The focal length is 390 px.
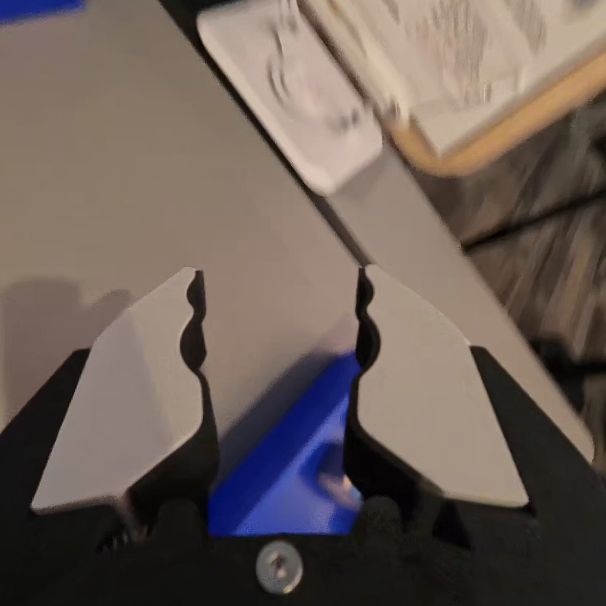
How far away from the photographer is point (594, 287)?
2513mm

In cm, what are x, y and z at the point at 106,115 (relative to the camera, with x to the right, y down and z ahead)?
(-17.3, -16.4, 33.0)

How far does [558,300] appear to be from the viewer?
2224 millimetres

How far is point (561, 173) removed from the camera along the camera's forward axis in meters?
2.697

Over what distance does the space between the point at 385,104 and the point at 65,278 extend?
283 millimetres

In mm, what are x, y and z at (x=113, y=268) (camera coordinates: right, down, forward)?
(-153, -28, 305)

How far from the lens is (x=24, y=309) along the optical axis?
0.873 feet

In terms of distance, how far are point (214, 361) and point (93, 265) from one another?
0.405 ft

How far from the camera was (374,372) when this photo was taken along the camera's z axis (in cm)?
8.7

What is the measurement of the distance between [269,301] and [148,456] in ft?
1.023

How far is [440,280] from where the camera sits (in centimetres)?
53.1

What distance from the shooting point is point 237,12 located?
0.436 meters

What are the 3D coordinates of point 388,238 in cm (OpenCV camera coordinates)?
(10.4, -8.2, 49.4)

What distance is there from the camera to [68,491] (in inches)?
2.43

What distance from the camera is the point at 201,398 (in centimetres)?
7.9
